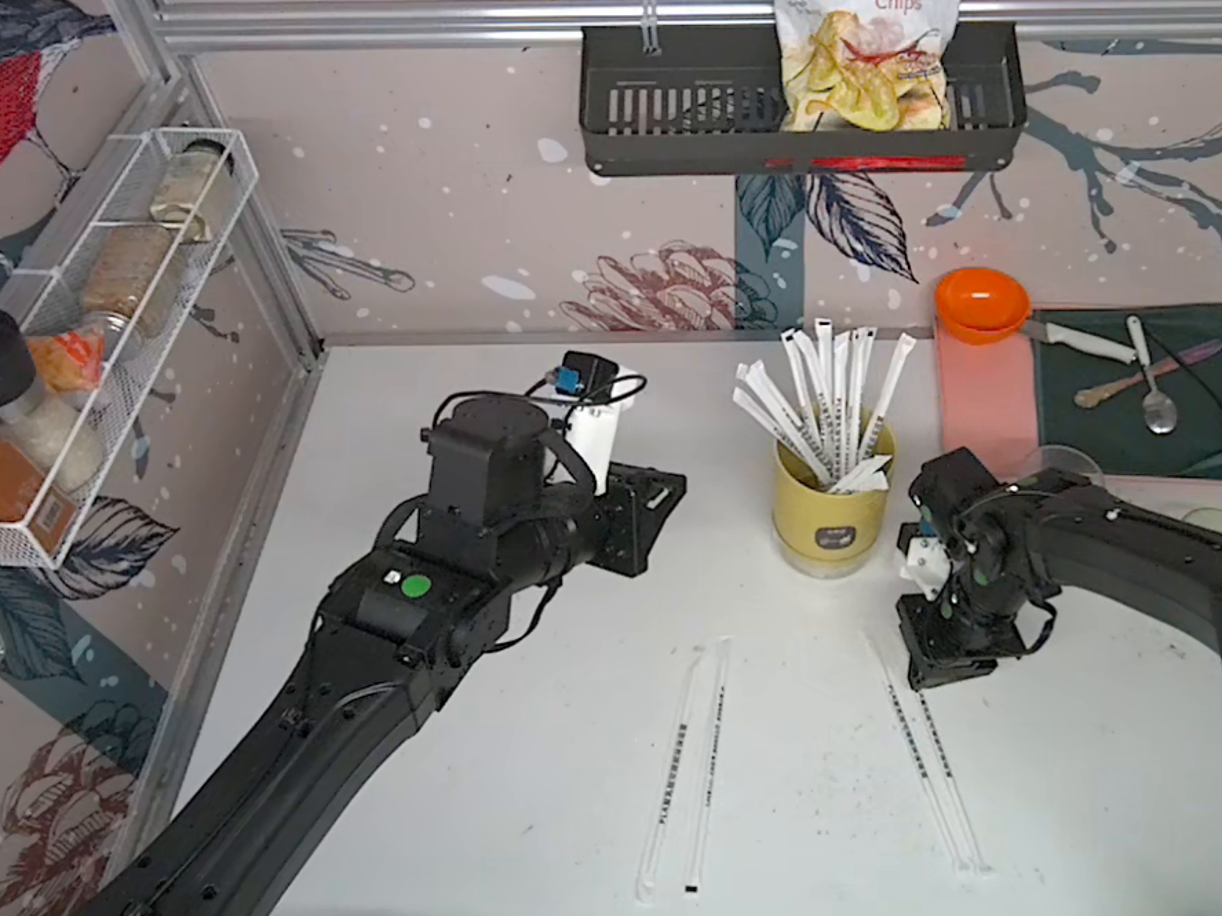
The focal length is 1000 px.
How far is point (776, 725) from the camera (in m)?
0.92
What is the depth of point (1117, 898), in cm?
83.0
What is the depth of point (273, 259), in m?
1.17
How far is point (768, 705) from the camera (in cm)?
92.7
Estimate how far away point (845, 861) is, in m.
0.84
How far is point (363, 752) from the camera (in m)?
0.58
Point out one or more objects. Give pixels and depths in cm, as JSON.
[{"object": "green mat", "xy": [1199, 398], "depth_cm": 115.4}, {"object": "metal spoon", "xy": [1160, 413], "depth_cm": 114.6}, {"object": "yellow straw cup", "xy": [823, 533], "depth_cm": 93.8}, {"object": "white handle knife", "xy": [1054, 331], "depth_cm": 121.2}, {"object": "wooden spoon", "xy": [1086, 400], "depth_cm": 115.0}, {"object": "orange bowl", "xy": [973, 305], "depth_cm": 119.4}]
